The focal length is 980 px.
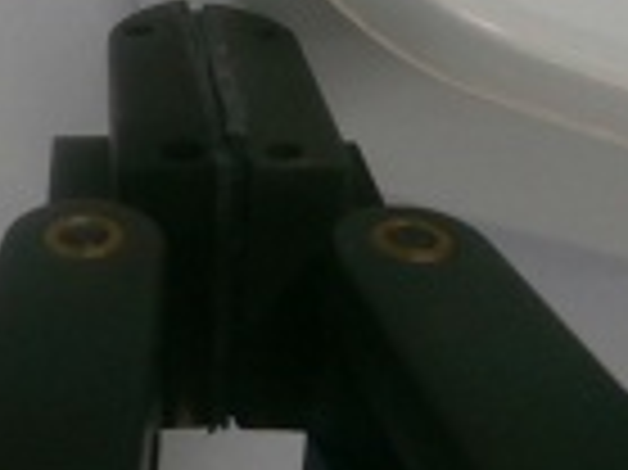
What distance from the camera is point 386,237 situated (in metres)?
0.08

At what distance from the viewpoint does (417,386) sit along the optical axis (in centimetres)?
6.7

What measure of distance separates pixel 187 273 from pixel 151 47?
3.0cm

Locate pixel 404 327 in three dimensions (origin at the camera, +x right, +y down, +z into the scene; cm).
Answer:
(0.6, 0.6, 7.2)

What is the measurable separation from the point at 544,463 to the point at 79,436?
0.089ft

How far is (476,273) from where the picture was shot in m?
0.08

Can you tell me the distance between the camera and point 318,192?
0.09m

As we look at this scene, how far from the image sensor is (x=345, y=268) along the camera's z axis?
77mm

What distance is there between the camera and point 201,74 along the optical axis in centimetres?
9.8

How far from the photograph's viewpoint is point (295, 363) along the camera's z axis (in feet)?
0.29

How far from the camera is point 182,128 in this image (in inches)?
3.45

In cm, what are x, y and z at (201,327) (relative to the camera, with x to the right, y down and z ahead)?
(-1.0, 0.8, 8.7)

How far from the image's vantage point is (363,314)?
7.4 cm

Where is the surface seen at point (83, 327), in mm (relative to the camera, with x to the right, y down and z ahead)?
(-16, 6, 68)
